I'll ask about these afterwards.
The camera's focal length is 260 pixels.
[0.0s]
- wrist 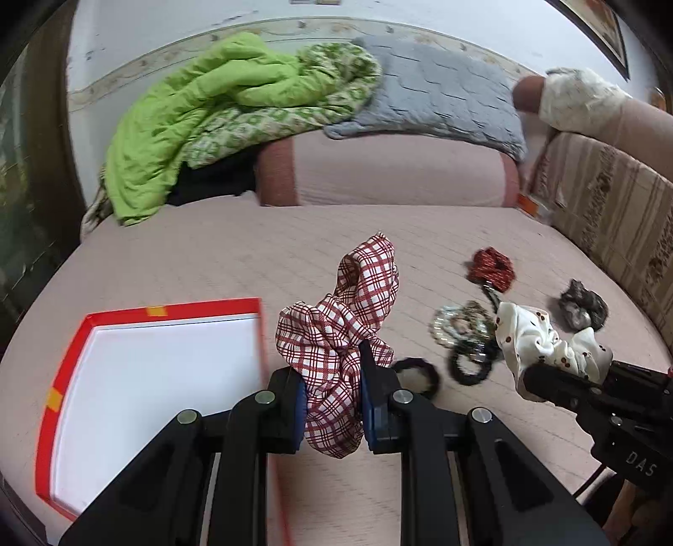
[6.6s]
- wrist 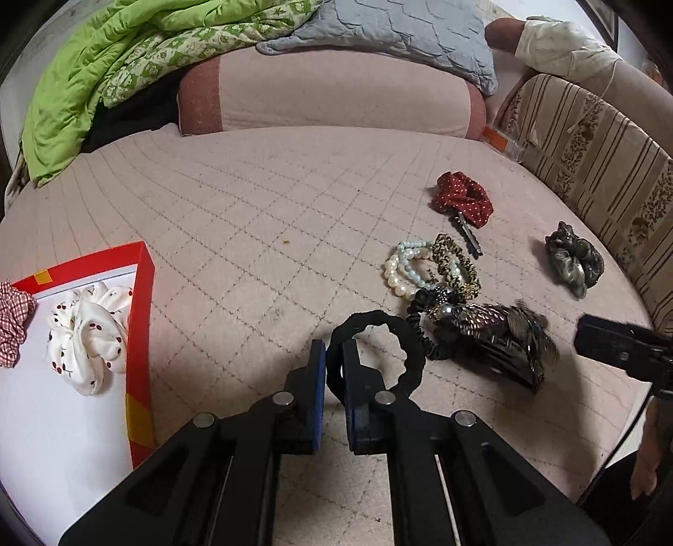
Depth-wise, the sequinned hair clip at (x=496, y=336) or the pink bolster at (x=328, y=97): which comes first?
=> the sequinned hair clip
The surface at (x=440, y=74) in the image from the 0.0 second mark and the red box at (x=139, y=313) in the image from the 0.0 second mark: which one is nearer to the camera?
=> the red box at (x=139, y=313) in the image from the 0.0 second mark
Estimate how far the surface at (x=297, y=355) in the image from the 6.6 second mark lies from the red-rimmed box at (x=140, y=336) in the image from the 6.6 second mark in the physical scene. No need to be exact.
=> 0.10 m
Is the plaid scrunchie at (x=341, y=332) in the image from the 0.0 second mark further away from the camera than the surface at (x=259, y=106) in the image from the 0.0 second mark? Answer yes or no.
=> no
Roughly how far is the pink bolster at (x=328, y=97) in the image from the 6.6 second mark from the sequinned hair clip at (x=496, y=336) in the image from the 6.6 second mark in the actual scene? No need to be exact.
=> 0.53 m
